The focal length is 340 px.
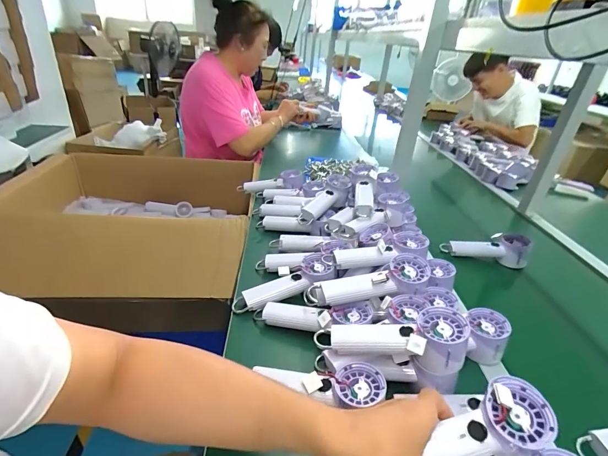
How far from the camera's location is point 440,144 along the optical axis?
1779 mm

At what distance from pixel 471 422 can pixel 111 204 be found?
4.574 ft

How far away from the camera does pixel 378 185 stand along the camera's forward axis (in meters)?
0.90

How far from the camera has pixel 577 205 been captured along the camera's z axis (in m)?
1.33

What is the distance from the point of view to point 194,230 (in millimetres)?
887

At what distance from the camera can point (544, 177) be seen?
1.01 m

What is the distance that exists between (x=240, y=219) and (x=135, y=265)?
302 millimetres

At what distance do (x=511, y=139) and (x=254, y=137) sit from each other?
5.100ft

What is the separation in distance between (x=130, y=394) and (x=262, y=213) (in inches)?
24.19

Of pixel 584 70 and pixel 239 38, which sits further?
pixel 239 38

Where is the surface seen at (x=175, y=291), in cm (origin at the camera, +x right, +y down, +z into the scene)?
(-35.2, 17.3, 92.1)

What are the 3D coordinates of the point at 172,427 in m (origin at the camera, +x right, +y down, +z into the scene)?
(-0.125, 0.189, 0.319)

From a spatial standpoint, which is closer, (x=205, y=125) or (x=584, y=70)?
(x=584, y=70)

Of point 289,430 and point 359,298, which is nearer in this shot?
point 289,430

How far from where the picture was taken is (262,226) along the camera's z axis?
0.84 meters

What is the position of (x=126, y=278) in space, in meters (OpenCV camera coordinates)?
(-0.474, 0.134, 0.897)

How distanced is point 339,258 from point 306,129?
138.2cm

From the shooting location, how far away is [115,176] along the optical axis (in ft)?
4.47

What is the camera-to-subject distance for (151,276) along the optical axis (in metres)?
0.91

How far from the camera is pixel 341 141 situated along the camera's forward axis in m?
1.82

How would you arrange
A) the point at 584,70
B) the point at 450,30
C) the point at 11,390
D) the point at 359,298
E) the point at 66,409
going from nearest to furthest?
1. the point at 11,390
2. the point at 66,409
3. the point at 359,298
4. the point at 450,30
5. the point at 584,70

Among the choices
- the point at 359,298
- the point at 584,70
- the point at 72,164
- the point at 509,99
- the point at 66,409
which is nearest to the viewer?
the point at 66,409

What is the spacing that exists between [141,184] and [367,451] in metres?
1.37
